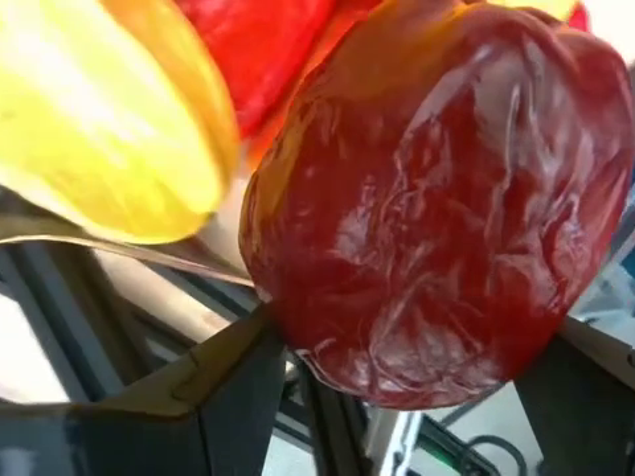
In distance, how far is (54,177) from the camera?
11.0 cm

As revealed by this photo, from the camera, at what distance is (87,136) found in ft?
0.354

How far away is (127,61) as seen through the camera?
0.104 m

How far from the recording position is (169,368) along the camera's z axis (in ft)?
0.232

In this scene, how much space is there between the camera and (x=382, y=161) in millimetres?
73

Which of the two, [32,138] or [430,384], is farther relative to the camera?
[32,138]

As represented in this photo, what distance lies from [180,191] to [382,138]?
7.2 centimetres

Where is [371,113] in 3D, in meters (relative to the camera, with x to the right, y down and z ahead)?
(0.009, -0.022, 0.074)

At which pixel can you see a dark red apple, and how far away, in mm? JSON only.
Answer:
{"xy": [438, 210], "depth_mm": 71}

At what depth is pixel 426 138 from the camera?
6.9 centimetres

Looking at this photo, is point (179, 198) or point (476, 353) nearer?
point (476, 353)

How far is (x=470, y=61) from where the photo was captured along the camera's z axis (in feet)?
0.218

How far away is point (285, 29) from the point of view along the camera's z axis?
150 millimetres

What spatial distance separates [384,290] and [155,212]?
0.076m

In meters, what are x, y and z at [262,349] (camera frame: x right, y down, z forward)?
(-0.010, 0.021, 0.083)

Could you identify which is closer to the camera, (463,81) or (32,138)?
(463,81)

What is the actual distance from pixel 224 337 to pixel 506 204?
0.184 feet

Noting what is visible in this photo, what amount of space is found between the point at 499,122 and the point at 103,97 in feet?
0.293
